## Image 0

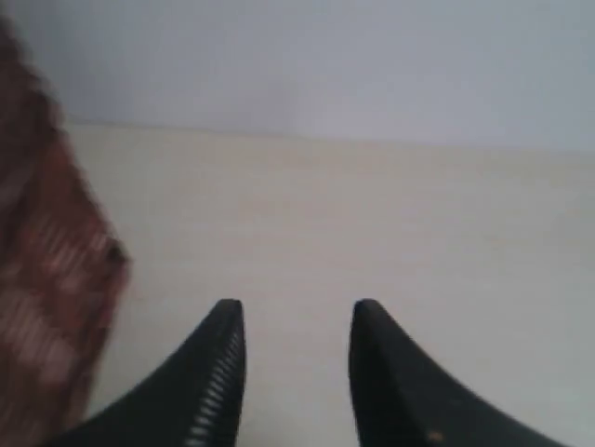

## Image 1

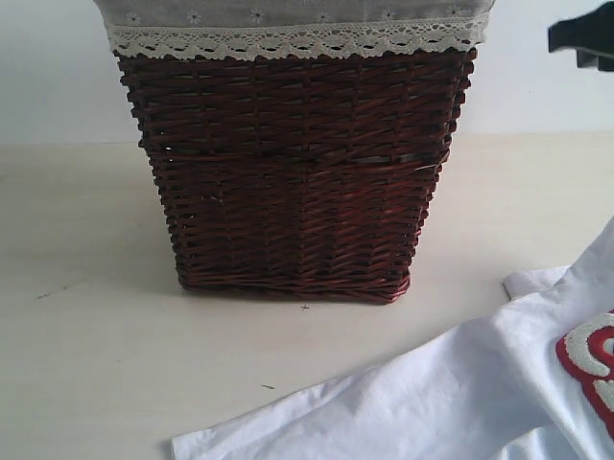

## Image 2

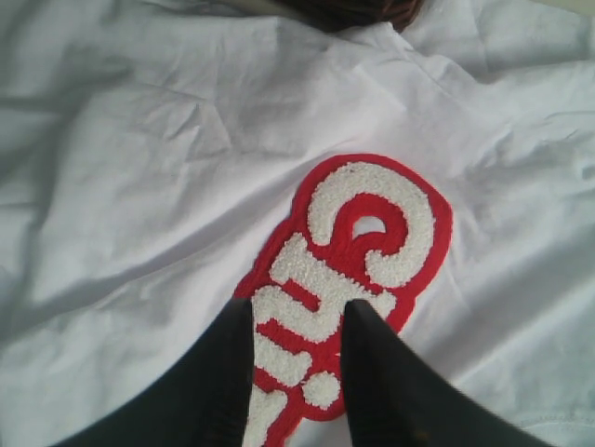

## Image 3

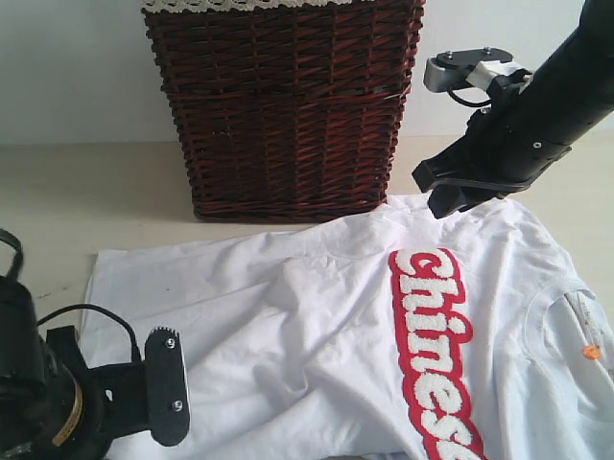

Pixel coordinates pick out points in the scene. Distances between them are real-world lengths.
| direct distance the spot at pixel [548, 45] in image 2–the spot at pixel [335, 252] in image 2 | 16.9cm |
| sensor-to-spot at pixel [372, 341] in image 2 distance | 9.3cm |
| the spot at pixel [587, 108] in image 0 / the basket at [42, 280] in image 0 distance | 51.2cm |
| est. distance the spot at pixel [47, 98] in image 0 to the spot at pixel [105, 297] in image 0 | 18.3cm |
